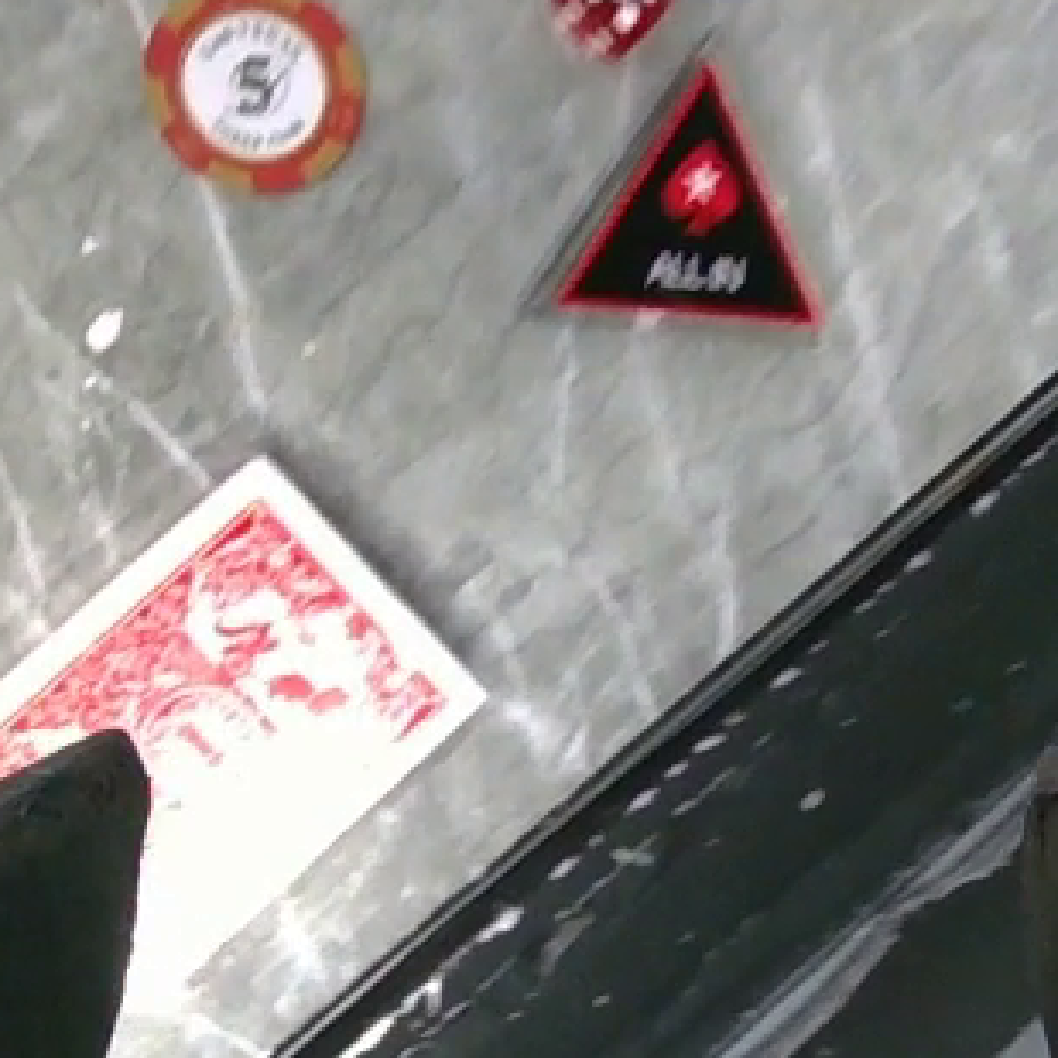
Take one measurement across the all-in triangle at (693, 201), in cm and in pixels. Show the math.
Actual span: about 5.0 cm
Edge pixels: (685, 311), (705, 62)
Apparent span = sqrt((705 - 685)^2 + (311 - 62)^2) = 250 px
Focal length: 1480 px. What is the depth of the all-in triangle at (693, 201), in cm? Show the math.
Depth = focal length * actual span / apparent span = 1480 * 5.0 / 250 = 29.6 cm
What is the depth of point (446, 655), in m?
0.290
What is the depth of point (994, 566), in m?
0.343
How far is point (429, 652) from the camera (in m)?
0.289
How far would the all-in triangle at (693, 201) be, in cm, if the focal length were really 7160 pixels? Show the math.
Depth = focal length * actual span / apparent span = 7160 * 5.0 / 250 = 143.2 cm
